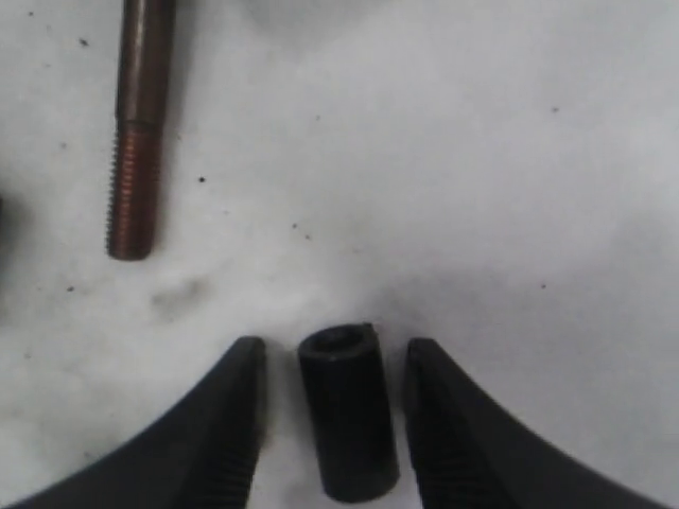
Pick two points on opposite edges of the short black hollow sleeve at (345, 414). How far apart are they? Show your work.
Actual span: about 1.7 cm
Edge pixels: (312, 421), (389, 407)
Span in the image = sqrt((389 - 312)^2 + (421 - 407)^2) = 78 px
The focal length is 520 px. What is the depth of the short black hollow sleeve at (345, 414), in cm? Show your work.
Depth = focal length * actual span / span in the image = 520 * 1.7 / 78 = 11.3 cm
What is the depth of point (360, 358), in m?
0.11
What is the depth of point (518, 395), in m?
0.12
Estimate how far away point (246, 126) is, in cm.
11.7
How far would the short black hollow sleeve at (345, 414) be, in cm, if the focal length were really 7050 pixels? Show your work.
Depth = focal length * actual span / span in the image = 7050 * 1.7 / 78 = 153.7 cm
